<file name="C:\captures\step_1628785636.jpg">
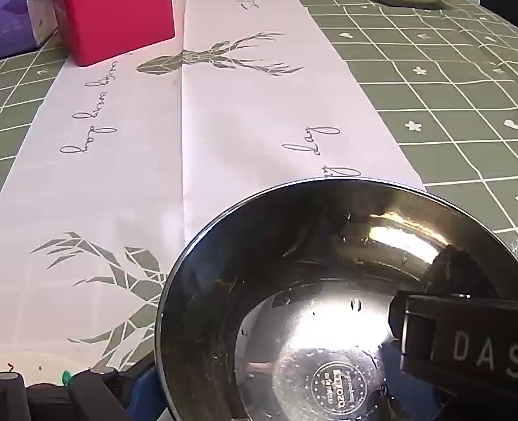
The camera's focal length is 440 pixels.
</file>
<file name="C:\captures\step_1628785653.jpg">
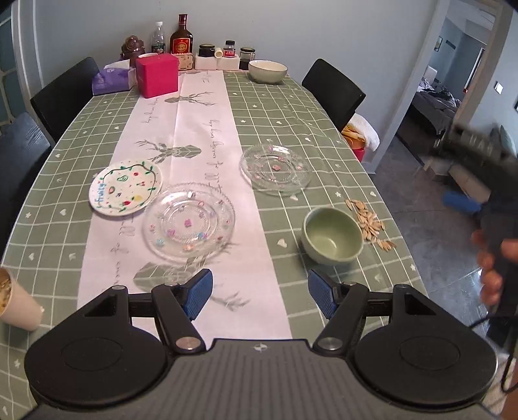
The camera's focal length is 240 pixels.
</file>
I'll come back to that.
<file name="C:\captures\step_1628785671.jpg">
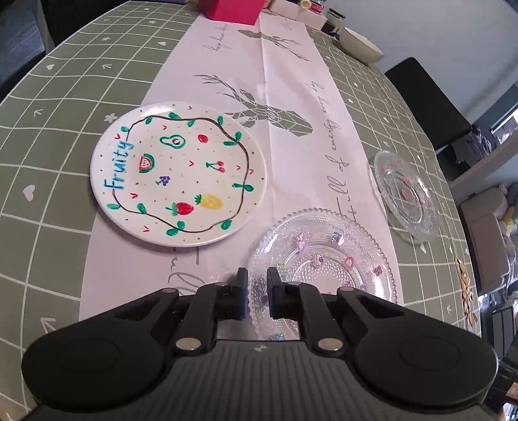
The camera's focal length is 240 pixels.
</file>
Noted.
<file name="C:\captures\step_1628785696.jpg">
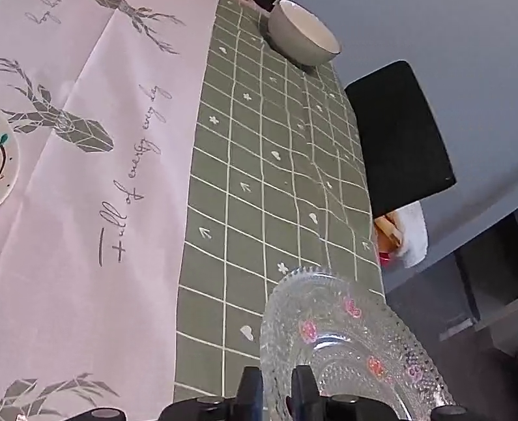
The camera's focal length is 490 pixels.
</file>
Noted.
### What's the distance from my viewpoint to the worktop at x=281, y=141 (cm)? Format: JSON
{"value_cm": 66.9}

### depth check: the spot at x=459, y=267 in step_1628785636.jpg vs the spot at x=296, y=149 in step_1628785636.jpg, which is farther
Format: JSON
{"value": "spot at x=296, y=149 in step_1628785636.jpg"}

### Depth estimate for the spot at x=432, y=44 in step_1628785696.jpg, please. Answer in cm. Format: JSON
{"value_cm": 109.5}

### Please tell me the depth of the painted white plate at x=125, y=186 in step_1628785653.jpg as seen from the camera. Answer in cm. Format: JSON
{"value_cm": 38.8}

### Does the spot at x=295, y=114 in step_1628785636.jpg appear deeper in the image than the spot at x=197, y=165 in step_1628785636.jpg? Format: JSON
{"value": true}

